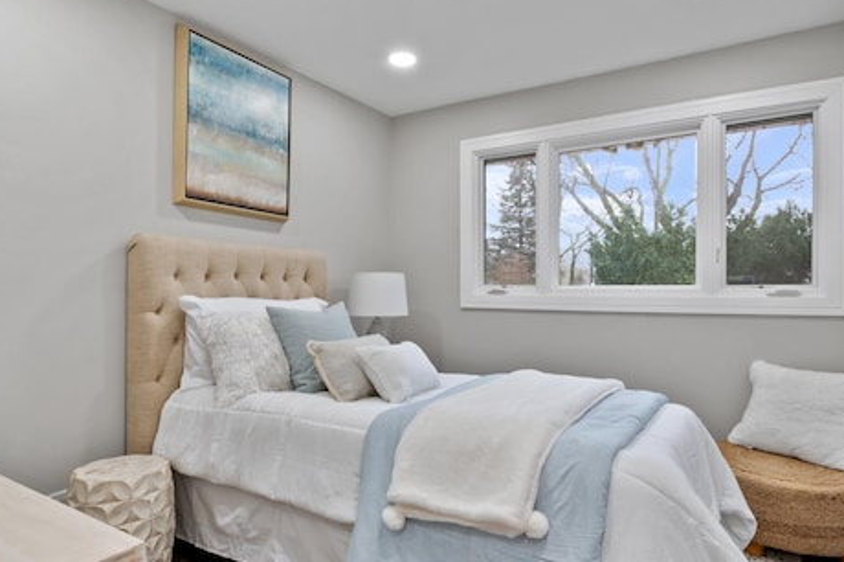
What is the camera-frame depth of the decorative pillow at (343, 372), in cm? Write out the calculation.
Edges: (307, 343), (388, 343)
Actual size parallel to the image plane: about 35.4 cm
Size in the image = 388 - 307 = 81 px
Focal length: about 550 px
Depth = focal length * actual size / size in the image = 550 * 35.4 / 81 = 240.4 cm
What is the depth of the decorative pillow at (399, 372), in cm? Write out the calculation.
Edges: (368, 381), (427, 356)
Actual size parallel to the image plane: about 27.5 cm
Size in the image = sqrt((427 - 368)^2 + (381 - 356)^2) = 64 px
Depth = focal length * actual size / size in the image = 550 * 27.5 / 64 = 236.3 cm
